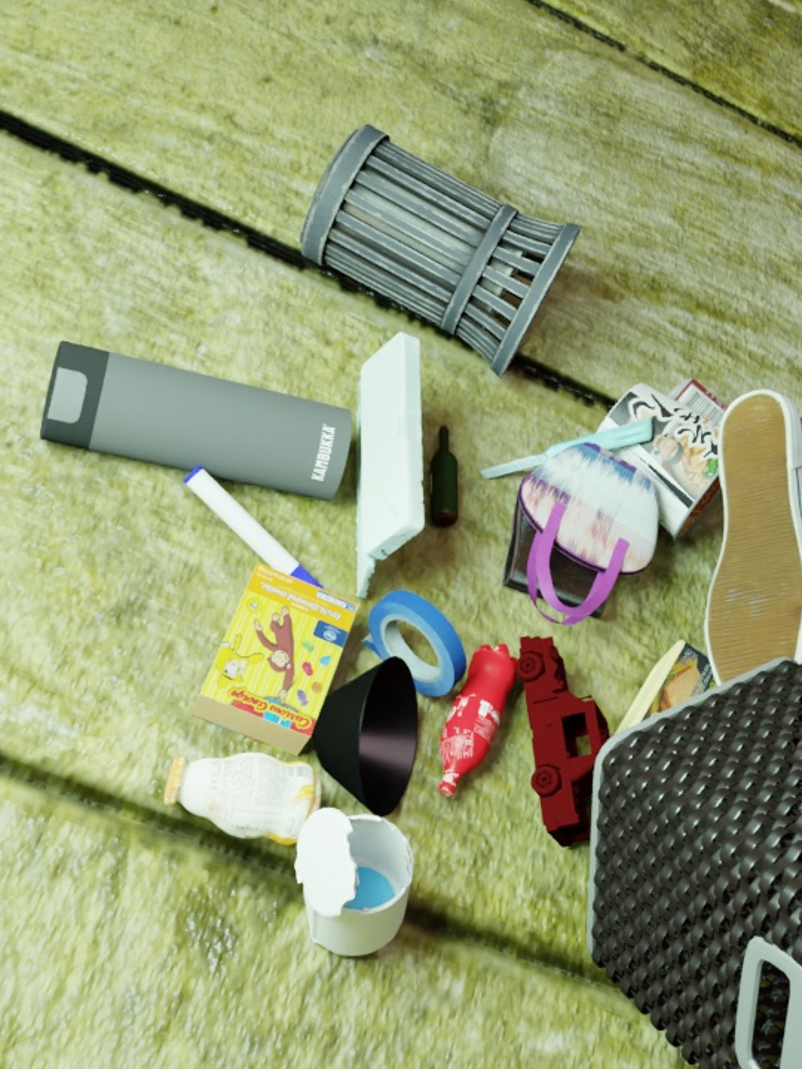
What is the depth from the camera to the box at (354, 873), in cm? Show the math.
Opposite edges: (355, 814), (355, 957)
Physical span across the view ~ 10.1 cm
Apparent span = 957 - 814 = 143 px
Focal length ~ 1360 px
Distance from the camera = focal length * physical span / apparent span = 1360 * 10.1 / 143 = 96.1 cm
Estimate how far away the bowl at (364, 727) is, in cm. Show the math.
Opposite edges: (387, 658), (386, 816)
Physical span across the view ~ 12.3 cm
Apparent span = sqrt((387 - 386)**2 + (816 - 658)**2) = 158 px
Distance from the camera = focal length * physical span / apparent span = 1360 * 12.3 / 158 = 105.9 cm
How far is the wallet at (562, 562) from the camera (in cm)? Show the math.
Opposite edges: (519, 487), (601, 617)
Physical span across the view ~ 14.3 cm
Apparent span = sqrt((601 - 519)**2 + (617 - 487)**2) = 154 px
Distance from the camera = focal length * physical span / apparent span = 1360 * 14.3 / 154 = 126.3 cm
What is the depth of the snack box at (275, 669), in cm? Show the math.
Opposite edges: (307, 582), (246, 735)
Physical span across the view ~ 13.1 cm
Apparent span = sqrt((307 - 246)**2 + (735 - 582)**2) = 165 px
Distance from the camera = focal length * physical span / apparent span = 1360 * 13.1 / 165 = 108.0 cm
